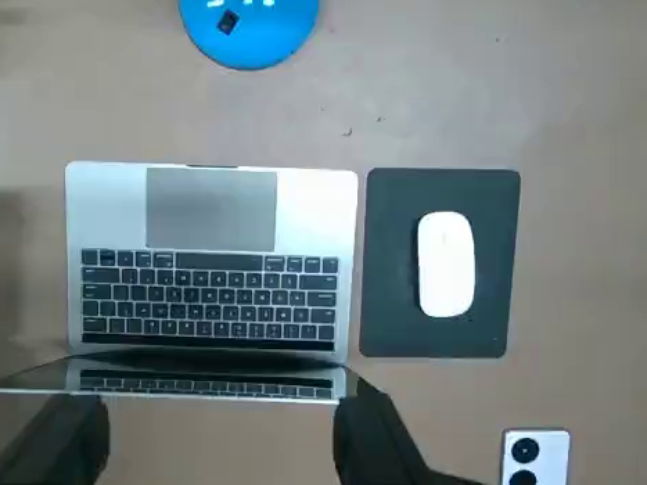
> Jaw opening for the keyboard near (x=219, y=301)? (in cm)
The breadth of the keyboard near (x=219, y=301) is about 10.2cm.
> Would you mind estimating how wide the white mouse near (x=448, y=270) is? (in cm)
The true width of the white mouse near (x=448, y=270) is 5.7cm.
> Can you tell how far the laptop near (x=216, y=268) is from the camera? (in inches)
In this image, the depth of the laptop near (x=216, y=268) is roughly 22.6in.
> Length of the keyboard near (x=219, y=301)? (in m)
Tip to tip, the keyboard near (x=219, y=301) measures about 0.275m.
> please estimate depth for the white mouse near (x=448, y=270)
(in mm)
From the viewpoint of this photo, the white mouse near (x=448, y=270) is 556mm away.
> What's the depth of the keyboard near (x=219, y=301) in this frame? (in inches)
Looking through the camera, the keyboard near (x=219, y=301) is about 22.9in away.
